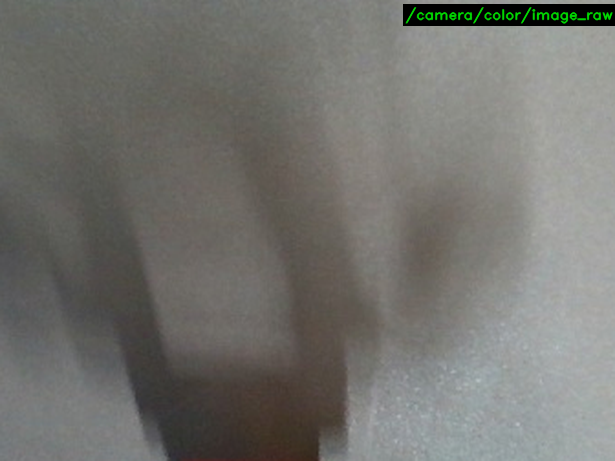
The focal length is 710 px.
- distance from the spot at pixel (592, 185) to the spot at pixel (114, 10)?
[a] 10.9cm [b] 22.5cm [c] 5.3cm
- [a] 10.9cm
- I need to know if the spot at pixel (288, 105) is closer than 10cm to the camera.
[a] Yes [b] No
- [b] No
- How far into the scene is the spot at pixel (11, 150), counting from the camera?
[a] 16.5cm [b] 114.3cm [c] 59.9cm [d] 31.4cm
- [a] 16.5cm
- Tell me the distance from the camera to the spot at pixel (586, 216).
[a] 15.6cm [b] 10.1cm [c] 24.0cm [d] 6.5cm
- [a] 15.6cm
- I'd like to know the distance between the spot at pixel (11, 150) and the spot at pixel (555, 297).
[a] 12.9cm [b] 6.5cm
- [a] 12.9cm
